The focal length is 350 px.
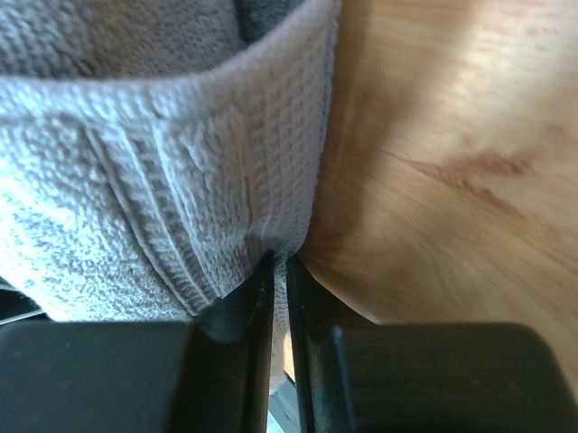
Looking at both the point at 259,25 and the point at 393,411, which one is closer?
the point at 393,411

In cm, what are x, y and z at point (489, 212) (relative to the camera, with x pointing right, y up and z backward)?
(3.8, 0.0, -6.4)

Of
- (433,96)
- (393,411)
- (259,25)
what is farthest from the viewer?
(259,25)

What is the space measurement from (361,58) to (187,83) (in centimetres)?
3.6

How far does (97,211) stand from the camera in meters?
0.075

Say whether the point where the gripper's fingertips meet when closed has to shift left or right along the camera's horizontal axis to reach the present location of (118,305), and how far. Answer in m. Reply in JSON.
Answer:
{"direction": "left", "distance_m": 0.049}

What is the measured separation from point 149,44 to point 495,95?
0.228 ft

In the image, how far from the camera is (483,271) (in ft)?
0.232

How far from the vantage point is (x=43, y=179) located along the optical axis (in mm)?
68

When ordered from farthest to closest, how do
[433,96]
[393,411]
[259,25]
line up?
[259,25]
[433,96]
[393,411]

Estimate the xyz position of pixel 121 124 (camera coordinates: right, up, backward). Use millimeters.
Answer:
(-29, 16, -62)

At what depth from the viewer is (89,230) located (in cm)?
7.9

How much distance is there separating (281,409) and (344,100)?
0.927 feet

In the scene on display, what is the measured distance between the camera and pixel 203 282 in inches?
4.26

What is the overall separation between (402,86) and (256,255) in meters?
0.068

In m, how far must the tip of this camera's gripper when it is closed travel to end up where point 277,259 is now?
0.022

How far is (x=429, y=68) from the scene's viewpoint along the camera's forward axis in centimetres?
6.1

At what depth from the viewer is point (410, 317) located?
98 mm

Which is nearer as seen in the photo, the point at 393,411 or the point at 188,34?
the point at 393,411

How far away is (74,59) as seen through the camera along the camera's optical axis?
69 mm

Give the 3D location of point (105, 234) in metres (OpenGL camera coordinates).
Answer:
(-0.042, -0.005, -0.081)

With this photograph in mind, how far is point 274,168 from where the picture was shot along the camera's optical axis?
3.34 inches

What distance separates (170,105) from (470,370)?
5.8 centimetres

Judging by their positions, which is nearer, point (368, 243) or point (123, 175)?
point (123, 175)

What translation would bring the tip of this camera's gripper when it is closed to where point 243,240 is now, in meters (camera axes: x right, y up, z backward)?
(-0.011, 0.013, 0.049)
